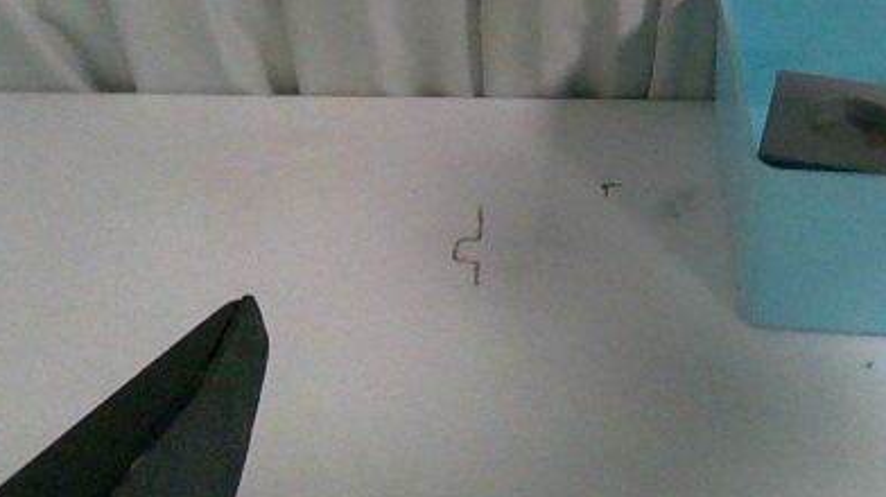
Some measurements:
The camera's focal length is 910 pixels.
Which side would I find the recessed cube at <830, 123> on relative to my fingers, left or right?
right
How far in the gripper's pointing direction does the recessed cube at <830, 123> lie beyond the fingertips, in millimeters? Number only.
340
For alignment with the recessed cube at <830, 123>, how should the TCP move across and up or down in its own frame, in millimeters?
right by 153, down by 174
